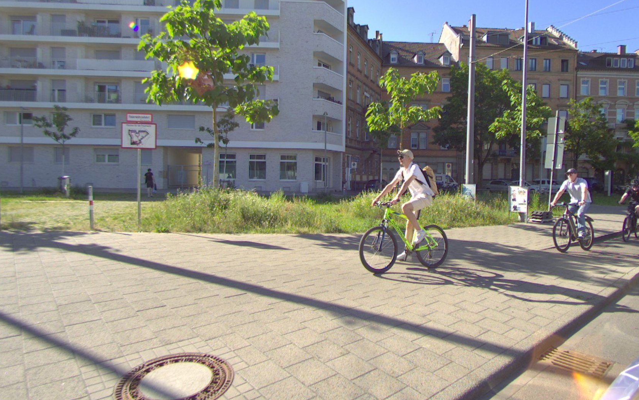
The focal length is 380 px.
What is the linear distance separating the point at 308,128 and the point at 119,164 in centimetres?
1730

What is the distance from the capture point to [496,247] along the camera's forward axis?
7.96 metres

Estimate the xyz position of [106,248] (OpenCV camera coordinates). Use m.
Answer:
(-3.66, 0.79, 6.65)

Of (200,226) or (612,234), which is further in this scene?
(612,234)

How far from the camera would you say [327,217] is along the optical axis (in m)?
11.5

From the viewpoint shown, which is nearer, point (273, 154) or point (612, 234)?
point (612, 234)

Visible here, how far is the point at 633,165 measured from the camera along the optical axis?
4972cm

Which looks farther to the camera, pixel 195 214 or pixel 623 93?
pixel 623 93

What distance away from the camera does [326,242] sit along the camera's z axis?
777cm

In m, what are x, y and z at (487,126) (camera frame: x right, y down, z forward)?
(13.54, -5.67, 30.10)

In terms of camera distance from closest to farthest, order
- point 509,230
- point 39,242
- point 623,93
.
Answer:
point 39,242, point 509,230, point 623,93

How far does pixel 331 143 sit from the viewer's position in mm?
35017

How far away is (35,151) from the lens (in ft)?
113

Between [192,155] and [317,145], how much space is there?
53.3 ft

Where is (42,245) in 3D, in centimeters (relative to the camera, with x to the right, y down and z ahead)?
(-478, 76, 672)

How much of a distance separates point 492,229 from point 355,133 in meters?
30.9

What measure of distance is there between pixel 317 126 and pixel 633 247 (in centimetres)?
2852

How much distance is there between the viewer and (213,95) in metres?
9.38

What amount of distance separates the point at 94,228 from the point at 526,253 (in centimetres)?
927

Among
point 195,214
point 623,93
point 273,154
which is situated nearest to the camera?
point 195,214

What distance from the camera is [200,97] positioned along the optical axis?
951 cm

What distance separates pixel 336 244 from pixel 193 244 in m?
2.73

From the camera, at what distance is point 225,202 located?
36.1 ft
